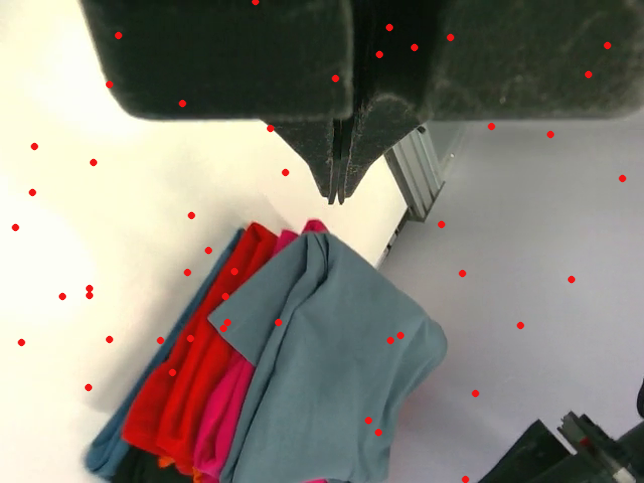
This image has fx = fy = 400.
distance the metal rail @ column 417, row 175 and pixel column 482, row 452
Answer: approximately 39.2 cm
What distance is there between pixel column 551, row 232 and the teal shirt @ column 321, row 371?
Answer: approximately 43.7 cm
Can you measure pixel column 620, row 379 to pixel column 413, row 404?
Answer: approximately 23.6 cm
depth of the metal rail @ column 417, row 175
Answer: approximately 62.9 cm
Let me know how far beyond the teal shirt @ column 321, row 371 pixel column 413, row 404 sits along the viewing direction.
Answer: approximately 20.6 cm
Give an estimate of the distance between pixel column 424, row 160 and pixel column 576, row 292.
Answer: approximately 28.6 cm
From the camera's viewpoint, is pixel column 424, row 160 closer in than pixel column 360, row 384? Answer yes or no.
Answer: no
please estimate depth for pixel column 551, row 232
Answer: approximately 56.8 cm
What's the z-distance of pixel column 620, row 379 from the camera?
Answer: approximately 43.6 cm
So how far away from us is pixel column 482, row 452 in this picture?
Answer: approximately 45.4 cm
